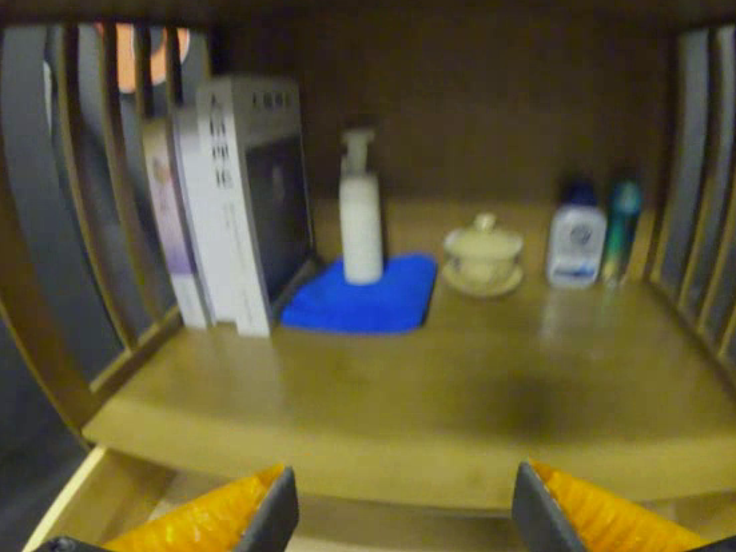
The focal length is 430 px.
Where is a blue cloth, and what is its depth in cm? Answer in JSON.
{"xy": [363, 296], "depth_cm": 43.1}
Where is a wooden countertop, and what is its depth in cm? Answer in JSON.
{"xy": [428, 401], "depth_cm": 30.9}
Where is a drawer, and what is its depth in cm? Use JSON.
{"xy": [106, 488], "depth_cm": 25.2}
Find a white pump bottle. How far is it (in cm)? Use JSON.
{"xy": [359, 207], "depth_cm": 44.4}
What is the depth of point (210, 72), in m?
0.387
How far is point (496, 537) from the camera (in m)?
0.284
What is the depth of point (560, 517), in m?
0.103
